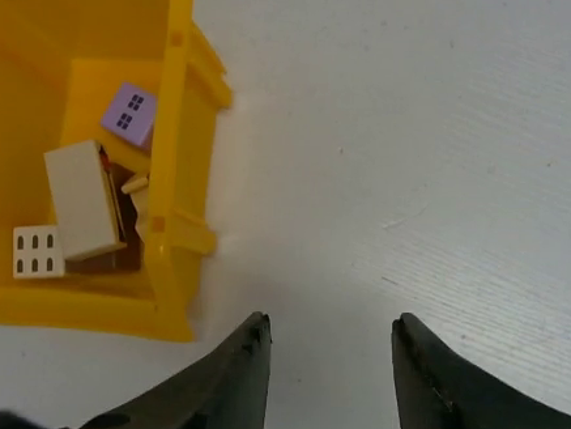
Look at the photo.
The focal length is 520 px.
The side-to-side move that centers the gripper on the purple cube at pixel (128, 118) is 118 mm to the left.
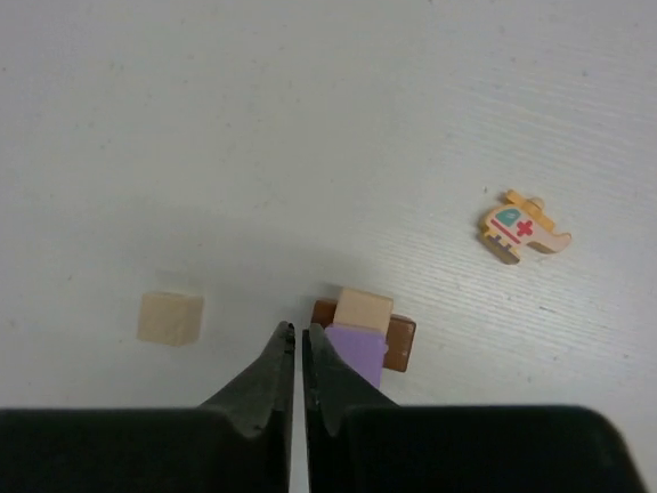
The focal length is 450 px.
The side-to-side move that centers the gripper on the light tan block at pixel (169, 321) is 79 mm to the left.
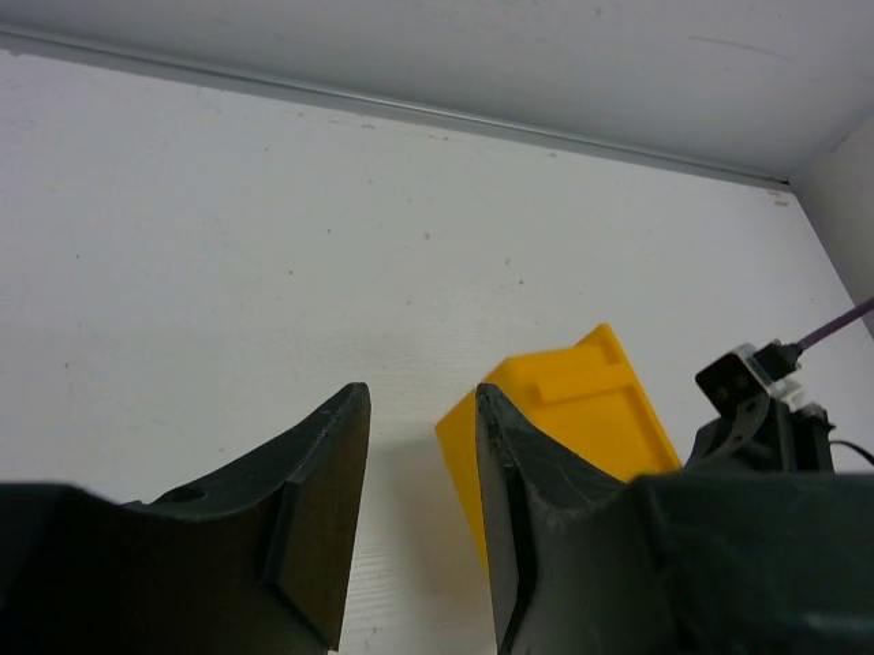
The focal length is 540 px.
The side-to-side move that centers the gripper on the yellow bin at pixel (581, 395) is 76 mm to the right.
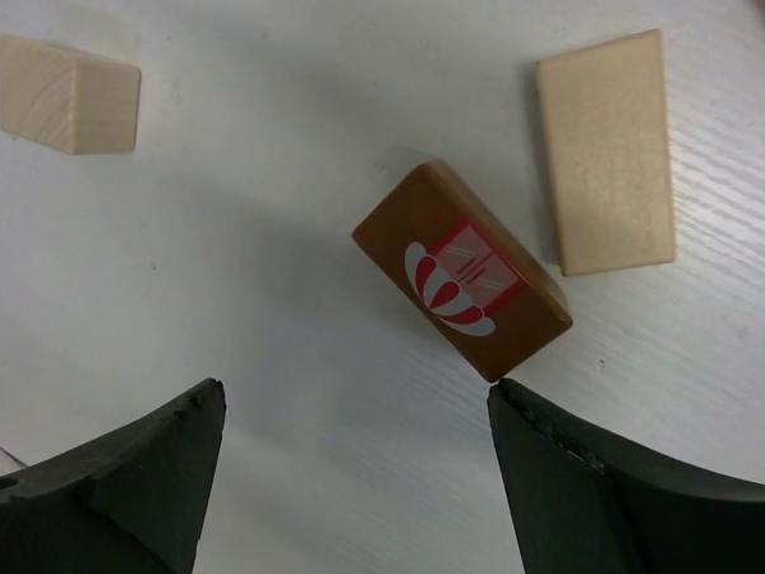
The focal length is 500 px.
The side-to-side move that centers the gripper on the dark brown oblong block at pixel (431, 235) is 20 mm to the right.
